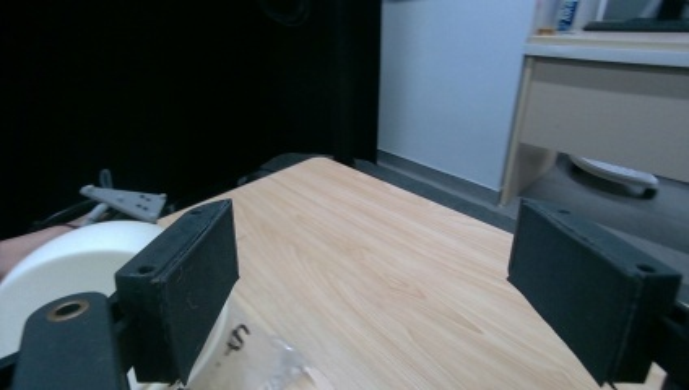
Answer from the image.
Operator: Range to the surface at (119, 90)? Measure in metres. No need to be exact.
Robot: The surface at (119, 90) sits about 1.03 m away.
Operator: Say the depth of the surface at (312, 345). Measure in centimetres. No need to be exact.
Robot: It's 36 cm away.
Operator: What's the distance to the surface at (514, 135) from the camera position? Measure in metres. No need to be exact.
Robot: The camera is 1.41 m from the surface at (514, 135).
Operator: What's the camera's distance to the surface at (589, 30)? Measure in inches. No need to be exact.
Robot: The camera is 52 in from the surface at (589, 30).
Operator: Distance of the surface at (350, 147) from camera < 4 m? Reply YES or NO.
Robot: YES
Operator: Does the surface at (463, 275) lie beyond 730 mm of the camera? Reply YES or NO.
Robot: NO
